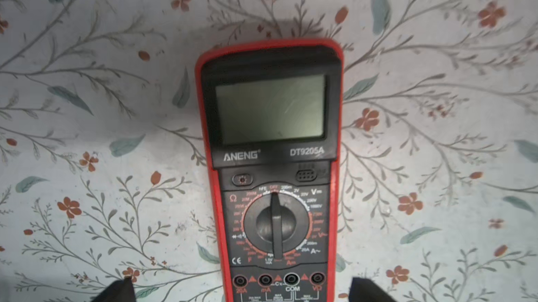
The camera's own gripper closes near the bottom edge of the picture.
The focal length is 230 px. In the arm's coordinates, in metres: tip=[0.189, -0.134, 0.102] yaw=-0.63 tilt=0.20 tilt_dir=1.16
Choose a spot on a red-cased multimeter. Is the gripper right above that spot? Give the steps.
Red-cased multimeter: at (270, 86)
Where the gripper would land: (242, 210)
Error right in the picture ≈ 0.016 m
Error up in the picture ≈ 0.076 m
Picture right, in the arm's axes = (cos(yaw), sin(yaw)) = (cos(-0.63), sin(-0.63)) = (0.808, -0.589)
Picture up, in the arm's axes = (-sin(yaw), cos(yaw)) = (0.589, 0.808)
Move = error right × picture right + error up × picture up = 0.016 × (0.808, -0.589) + 0.076 × (0.589, 0.808) = (0.058, 0.052) m
Goal = tip + move = (0.189, -0.134) + (0.058, 0.052) = (0.247, -0.082) m
Length of the move = √(0.058² + 0.052²) = 0.078 m
Lined up (within 0.02 m)? 0.078 ≥ 0.02, so no
